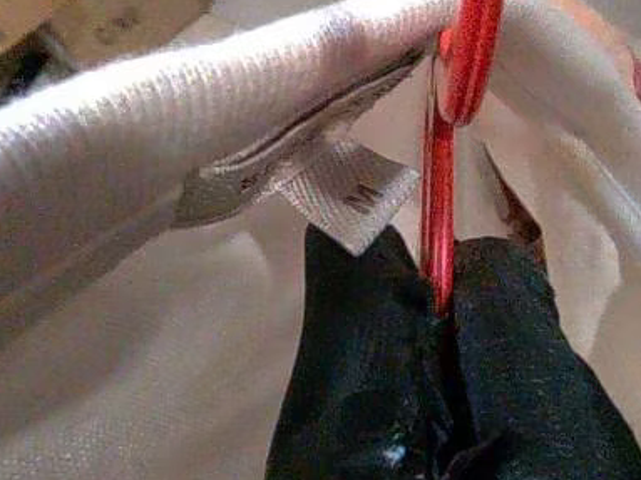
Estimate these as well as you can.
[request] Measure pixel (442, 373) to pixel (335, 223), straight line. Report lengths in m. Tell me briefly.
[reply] It's about 0.021 meters.
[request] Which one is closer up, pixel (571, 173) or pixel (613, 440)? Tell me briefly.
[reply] Pixel (613, 440) is the nearer one.
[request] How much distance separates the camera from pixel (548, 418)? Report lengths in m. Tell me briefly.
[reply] 0.061 meters from the camera.
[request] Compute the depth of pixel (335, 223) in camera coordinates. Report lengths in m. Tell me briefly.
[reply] Roughly 0.078 meters from the viewpoint.
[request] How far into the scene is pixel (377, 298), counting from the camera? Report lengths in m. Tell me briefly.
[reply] That's 0.072 meters.
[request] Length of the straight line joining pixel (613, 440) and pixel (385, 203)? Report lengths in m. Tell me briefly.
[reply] That's roughly 0.035 meters.
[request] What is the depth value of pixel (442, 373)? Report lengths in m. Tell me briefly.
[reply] Looks like 0.068 meters.
